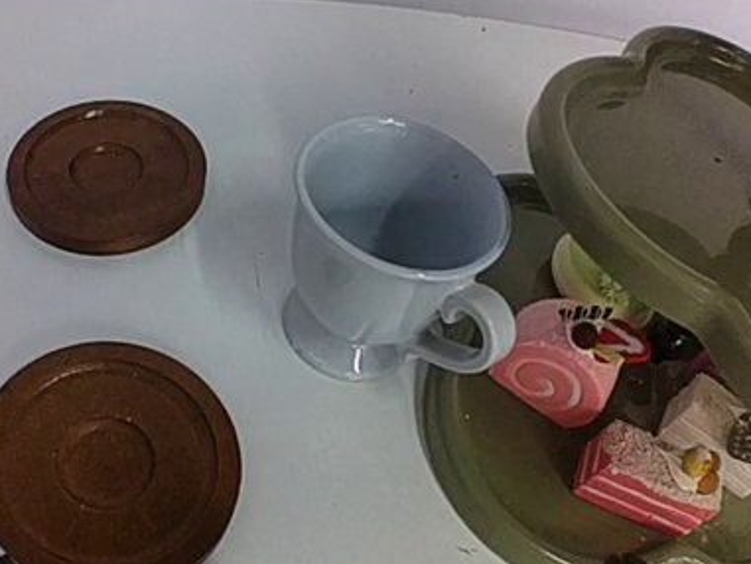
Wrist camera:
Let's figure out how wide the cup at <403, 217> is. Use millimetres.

80 mm.

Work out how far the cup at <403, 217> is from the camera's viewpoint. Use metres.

0.305 m.

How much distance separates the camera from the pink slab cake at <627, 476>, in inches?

10.3 in.

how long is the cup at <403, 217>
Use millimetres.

114 mm.

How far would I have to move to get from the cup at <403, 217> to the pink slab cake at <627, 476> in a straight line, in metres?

0.156 m.

